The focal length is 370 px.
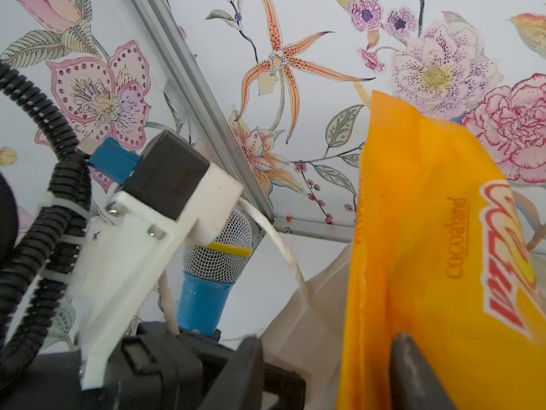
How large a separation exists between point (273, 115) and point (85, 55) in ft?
0.798

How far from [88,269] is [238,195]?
0.066 meters

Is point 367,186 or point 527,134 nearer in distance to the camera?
point 367,186

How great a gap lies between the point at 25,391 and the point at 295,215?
0.553 m

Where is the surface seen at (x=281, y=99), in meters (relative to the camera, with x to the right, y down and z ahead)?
(0.014, -0.141, 0.515)

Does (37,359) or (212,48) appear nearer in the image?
(37,359)

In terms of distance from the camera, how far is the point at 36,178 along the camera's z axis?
17.68 inches

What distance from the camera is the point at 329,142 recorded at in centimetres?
52.5

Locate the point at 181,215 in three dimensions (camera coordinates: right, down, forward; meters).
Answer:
(-0.039, 0.003, 0.173)

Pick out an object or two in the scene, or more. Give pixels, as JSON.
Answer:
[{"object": "blue toy microphone", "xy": [217, 253]}, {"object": "orange snack packet", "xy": [439, 242]}]

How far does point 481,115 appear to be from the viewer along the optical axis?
38.0 cm

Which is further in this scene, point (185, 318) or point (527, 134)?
point (527, 134)

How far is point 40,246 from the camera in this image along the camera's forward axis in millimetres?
146

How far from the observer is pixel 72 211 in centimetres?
16.1

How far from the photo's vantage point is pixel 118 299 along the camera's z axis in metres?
0.165

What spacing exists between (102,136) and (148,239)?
0.370m

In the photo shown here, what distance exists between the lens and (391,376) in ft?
0.301

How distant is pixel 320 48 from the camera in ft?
1.399
